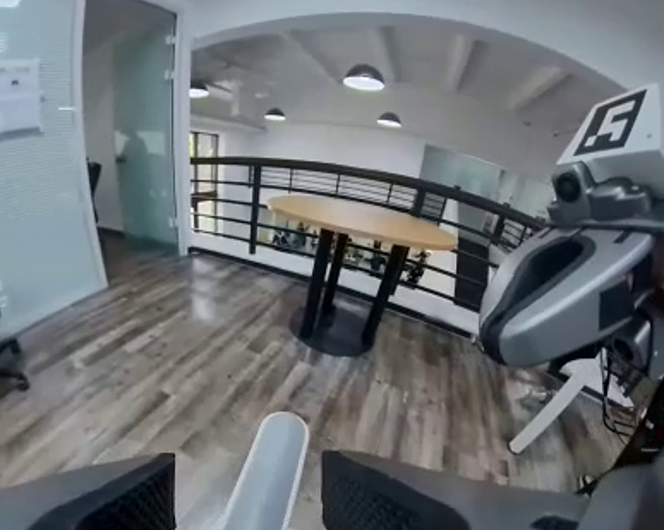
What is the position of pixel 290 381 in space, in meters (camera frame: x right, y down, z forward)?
(-0.180, 0.559, 1.160)

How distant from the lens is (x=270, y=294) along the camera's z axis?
6.441ft

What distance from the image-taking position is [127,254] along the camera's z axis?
87.07 inches

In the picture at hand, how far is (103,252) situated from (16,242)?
4.709ft

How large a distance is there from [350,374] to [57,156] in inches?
88.53

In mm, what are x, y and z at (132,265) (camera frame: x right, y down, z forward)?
(-1837, -88, 2000)

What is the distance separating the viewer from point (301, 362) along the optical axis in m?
1.31

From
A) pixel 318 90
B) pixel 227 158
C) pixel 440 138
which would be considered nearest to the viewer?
pixel 227 158

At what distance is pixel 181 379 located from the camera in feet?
3.19

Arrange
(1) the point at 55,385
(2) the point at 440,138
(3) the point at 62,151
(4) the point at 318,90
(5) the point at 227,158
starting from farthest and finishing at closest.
(2) the point at 440,138
(4) the point at 318,90
(5) the point at 227,158
(3) the point at 62,151
(1) the point at 55,385

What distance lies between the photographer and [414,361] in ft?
5.18

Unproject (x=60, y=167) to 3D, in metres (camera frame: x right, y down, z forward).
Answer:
(-1.632, -0.771, 1.100)

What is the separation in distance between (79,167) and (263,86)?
5632mm

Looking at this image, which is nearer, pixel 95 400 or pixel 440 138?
pixel 95 400

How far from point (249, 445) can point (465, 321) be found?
1.97 meters

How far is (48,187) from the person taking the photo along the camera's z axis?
40.81 inches

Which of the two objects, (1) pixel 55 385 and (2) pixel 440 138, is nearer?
(1) pixel 55 385

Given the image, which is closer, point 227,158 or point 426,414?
point 426,414

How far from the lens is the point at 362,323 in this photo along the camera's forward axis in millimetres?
1831

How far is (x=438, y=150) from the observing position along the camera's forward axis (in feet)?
24.64

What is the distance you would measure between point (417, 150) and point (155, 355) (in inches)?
316.53

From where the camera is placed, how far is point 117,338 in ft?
3.56

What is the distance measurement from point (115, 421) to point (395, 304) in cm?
201.8
